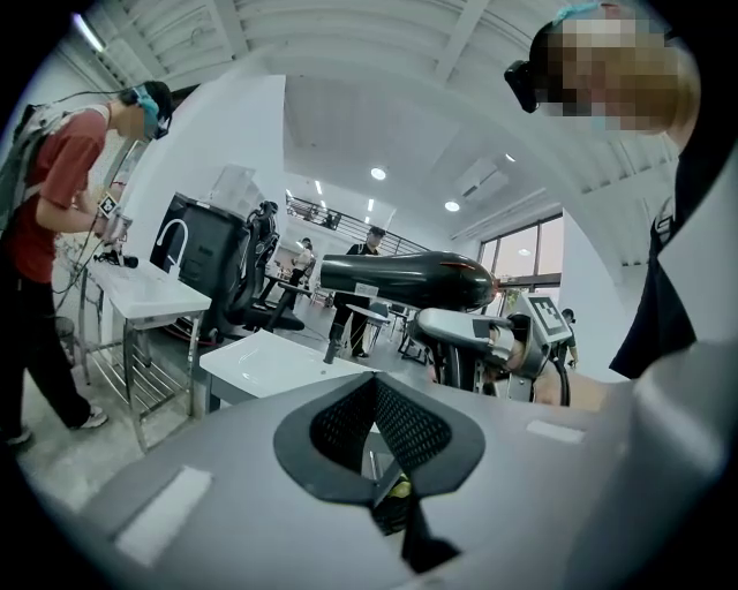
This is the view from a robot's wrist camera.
I need to know which of the sink counter seen at (271, 360) and the hair dryer seen at (404, 281) is farther from the camera.
Answer:
the sink counter
For this image, determine the depth of point (400, 178). Use cm.
Answer:
504 centimetres
Depth of point (241, 281) from the viewer in cm?
Answer:
102 centimetres
Seen from the camera, which is farther off, point (321, 368) or point (396, 179)?
Answer:
point (396, 179)
Calculate the distance from the hair dryer seen at (404, 281) to point (456, 149). Use cm.
Answer:
529 centimetres
How far into the scene is point (388, 248), counting from the camera in cm?
Answer:
639 centimetres
How far is point (456, 149) from me, looking through this camera in cm?
Answer:
346 centimetres
Say the depth of point (366, 360). Use cm.
Answer:
233 centimetres
